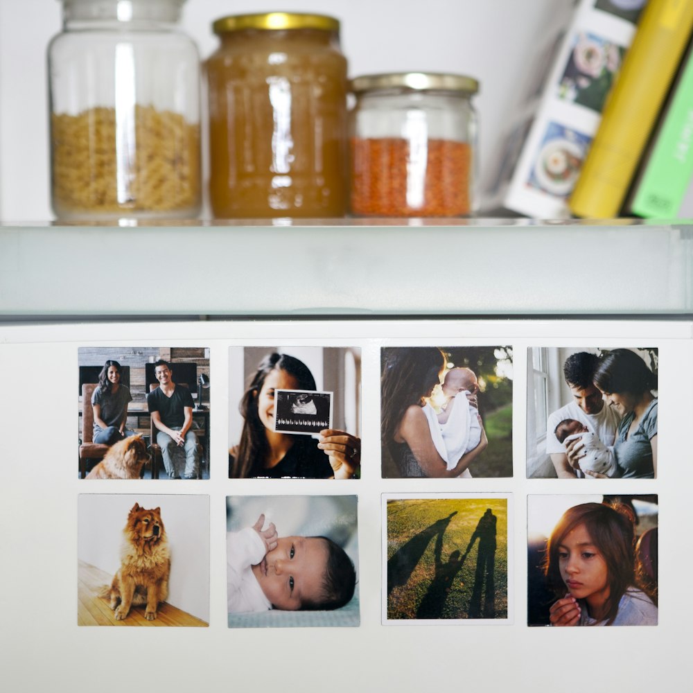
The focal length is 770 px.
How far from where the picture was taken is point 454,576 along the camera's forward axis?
0.51 meters

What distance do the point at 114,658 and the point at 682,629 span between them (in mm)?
382

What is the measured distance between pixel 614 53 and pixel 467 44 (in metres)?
0.22

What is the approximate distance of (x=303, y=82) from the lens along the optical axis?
0.69 metres

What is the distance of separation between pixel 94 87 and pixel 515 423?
470 mm

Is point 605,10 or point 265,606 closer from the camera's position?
point 265,606

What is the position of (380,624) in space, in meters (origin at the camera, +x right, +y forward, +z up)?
(0.02, 0.51, -0.19)

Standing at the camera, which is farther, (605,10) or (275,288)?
(605,10)

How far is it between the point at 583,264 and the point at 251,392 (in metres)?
0.24

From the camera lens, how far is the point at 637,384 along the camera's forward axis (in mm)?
511

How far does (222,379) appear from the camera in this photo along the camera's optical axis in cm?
50

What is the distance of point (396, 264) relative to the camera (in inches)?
20.6

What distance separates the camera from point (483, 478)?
0.51 m

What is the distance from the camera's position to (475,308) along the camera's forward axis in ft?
1.73

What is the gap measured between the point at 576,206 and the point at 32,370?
0.48m

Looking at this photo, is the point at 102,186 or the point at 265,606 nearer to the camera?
the point at 265,606

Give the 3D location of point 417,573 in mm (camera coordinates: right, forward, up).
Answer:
(48, 512, -152)

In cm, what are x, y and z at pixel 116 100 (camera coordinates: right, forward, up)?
(-20, 67, 22)

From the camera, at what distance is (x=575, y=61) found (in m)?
0.69

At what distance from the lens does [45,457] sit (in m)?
0.51

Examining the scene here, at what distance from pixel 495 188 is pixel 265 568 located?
1.50ft
